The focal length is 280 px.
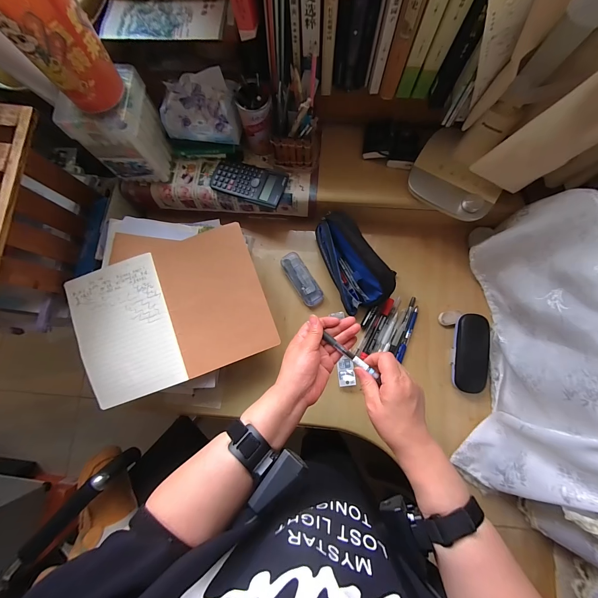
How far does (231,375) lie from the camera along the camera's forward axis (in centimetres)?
60.8

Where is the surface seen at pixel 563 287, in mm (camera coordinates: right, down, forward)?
(410, -18, 432)

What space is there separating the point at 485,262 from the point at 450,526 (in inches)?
18.66

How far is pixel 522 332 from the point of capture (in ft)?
1.768

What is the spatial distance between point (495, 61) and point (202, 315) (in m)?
0.588

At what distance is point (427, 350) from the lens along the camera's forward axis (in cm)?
59.5

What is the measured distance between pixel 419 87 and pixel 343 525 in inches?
25.69

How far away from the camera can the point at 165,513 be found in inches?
11.28

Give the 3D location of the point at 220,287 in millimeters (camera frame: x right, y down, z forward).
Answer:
(-150, -21, 535)

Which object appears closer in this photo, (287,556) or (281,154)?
(287,556)

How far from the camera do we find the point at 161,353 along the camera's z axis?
1.692 feet

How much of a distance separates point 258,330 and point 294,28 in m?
0.485

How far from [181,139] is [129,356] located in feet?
1.414

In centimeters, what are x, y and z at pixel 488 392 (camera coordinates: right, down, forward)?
(39.4, 19.4, 58.0)

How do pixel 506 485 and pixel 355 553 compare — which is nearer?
pixel 355 553

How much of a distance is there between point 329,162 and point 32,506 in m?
1.682

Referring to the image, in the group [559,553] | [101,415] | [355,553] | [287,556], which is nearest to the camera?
[287,556]

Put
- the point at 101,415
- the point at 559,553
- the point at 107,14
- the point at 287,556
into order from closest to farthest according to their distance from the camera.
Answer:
the point at 287,556
the point at 107,14
the point at 559,553
the point at 101,415

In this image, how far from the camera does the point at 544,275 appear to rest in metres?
0.470

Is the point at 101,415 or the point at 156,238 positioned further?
the point at 101,415

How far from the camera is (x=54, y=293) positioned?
0.533 meters

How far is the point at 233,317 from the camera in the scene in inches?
21.27

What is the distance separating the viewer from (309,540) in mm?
275
